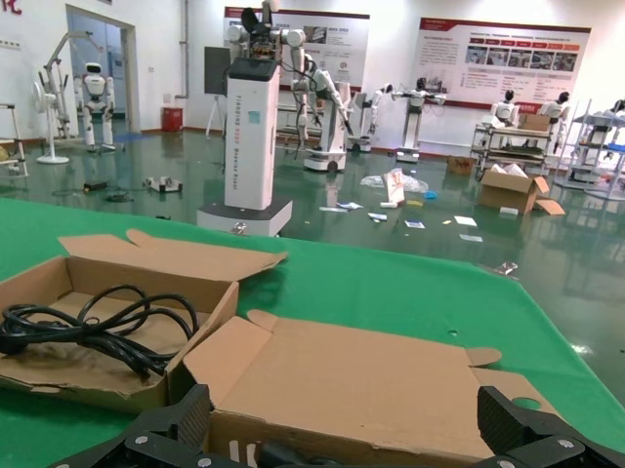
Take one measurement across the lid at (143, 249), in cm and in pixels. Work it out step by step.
Actual span ≈ 31.0 cm
Edge pixels: (60, 237), (267, 268)
Span in the image = √((267 − 60)² + (268 − 237)²) = 209 px
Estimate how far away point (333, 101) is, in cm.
528.0
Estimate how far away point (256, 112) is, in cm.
245.5
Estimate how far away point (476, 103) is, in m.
6.510
